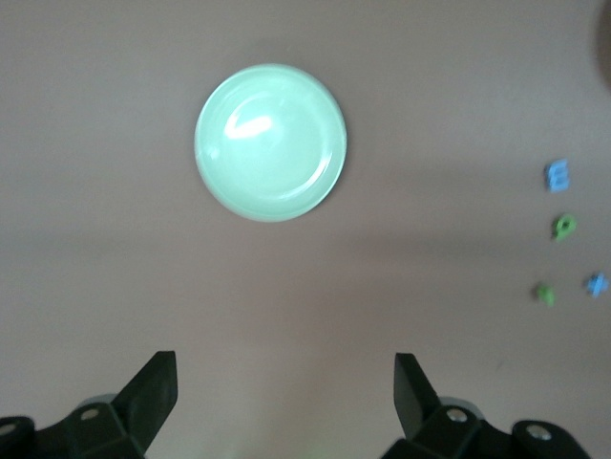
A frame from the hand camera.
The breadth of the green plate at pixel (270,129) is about 20.0 cm.
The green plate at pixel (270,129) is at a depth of 50.5 cm.
